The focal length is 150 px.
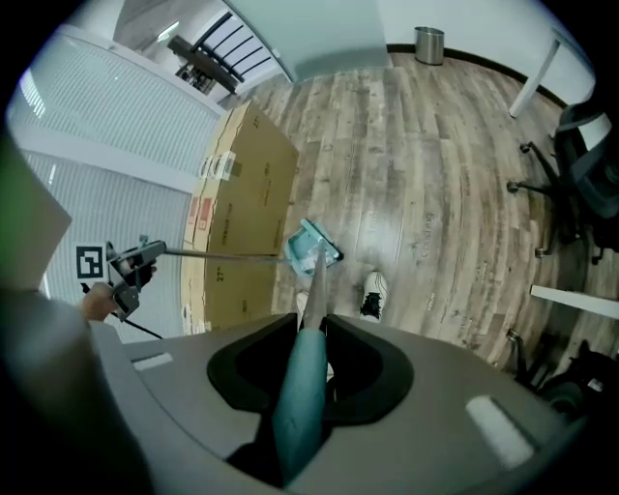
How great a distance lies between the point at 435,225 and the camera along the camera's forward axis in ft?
1.776

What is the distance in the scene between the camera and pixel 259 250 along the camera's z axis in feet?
2.300

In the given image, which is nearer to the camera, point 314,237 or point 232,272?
point 232,272

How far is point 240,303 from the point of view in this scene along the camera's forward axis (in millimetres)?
626

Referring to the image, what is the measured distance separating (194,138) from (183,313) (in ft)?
2.860

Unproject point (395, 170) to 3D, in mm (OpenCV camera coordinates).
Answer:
(409, -369, 624)

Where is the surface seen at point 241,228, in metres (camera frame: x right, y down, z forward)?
(-0.300, -0.068, 0.577)

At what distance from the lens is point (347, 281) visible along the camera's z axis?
693 millimetres

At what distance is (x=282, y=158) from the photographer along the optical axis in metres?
0.730

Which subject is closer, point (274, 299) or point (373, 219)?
point (373, 219)

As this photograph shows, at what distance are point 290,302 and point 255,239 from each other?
0.413 metres

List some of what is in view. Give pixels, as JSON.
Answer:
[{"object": "teal broom handle", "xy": [301, 411]}]

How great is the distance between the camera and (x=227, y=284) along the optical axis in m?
0.555

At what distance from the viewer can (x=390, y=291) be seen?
23.98 inches

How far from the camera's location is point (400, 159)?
61.2 cm

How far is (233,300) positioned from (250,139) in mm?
706

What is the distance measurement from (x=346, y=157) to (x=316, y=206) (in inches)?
12.94
